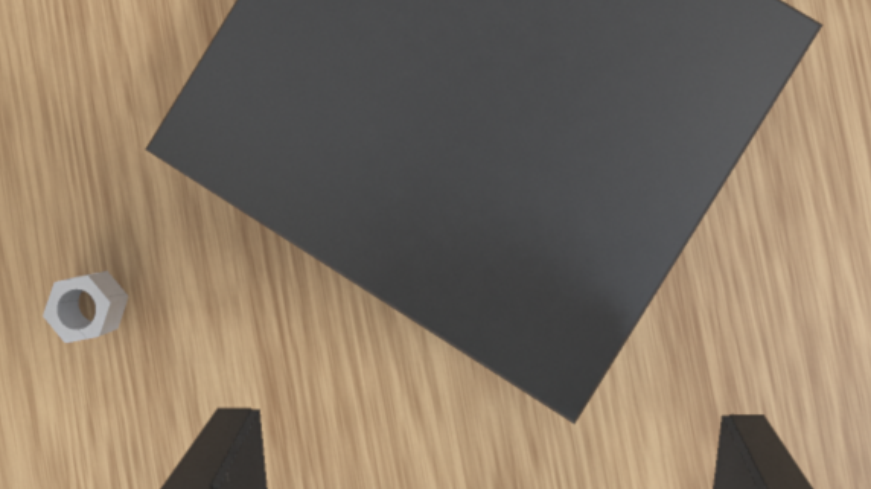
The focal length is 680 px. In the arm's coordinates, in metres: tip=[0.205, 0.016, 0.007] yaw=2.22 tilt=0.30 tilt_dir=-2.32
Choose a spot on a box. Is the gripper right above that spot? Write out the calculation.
Box: pixel (481, 92)
Going straight down, the gripper lands at: (502, 375)
Gap right in the picture ≈ -0.004 m
Gap up in the picture ≈ 0.058 m
Picture right, in the arm's axes = (cos(yaw), sin(yaw)) = (cos(2.22), sin(2.22)) = (-0.605, 0.797)
Picture up, in the arm's axes = (-sin(yaw), cos(yaw)) = (-0.797, -0.605)
Move = gap right * picture right + gap up * picture up = -0.004 * (-0.605, 0.797) + 0.058 * (-0.797, -0.605) = (-0.044, -0.038) m
Goal = tip + move = (0.205, 0.016) + (-0.044, -0.038) = (0.161, -0.022) m
Distance to move = sqrt((-0.044)^2 + (-0.038)^2) = 0.058 m
Lined up (within 0.02 m)? 0.058 >= 0.02, so no
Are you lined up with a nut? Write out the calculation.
Nut: pixel (70, 313)
Going straight down, the gripper lands at: (502, 375)
Gap right in the picture ≈ -0.092 m
Gap up in the picture ≈ 0.011 m
Picture right, in the arm's axes = (cos(yaw), sin(yaw)) = (cos(2.22), sin(2.22)) = (-0.605, 0.797)
Picture up, in the arm's axes = (-sin(yaw), cos(yaw)) = (-0.797, -0.605)
Move = gap right * picture right + gap up * picture up = -0.092 * (-0.605, 0.797) + 0.011 * (-0.797, -0.605) = (0.047, -0.080) m
Goal = tip + move = (0.205, 0.016) + (0.047, -0.080) = (0.252, -0.064) m
Distance to move = sqrt(0.047^2 + (-0.080)^2) = 0.093 m
Lined up (within 0.02 m)? 0.093 >= 0.02, so no
